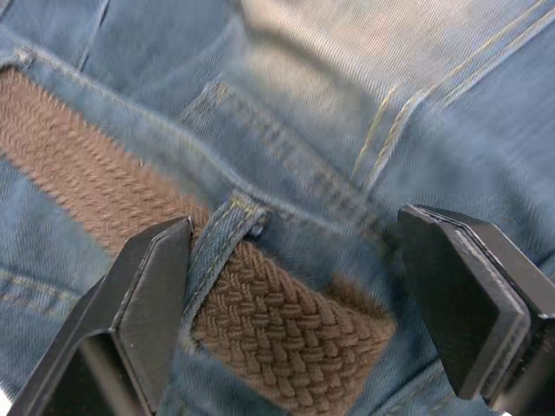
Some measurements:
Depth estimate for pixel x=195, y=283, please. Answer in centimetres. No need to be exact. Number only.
10
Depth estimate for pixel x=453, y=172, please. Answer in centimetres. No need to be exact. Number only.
11
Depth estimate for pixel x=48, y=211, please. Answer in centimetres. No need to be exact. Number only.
12
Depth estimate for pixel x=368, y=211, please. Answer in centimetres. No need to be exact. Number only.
11
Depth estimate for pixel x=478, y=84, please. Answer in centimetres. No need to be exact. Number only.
12
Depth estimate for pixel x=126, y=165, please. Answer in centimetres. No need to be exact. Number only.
12
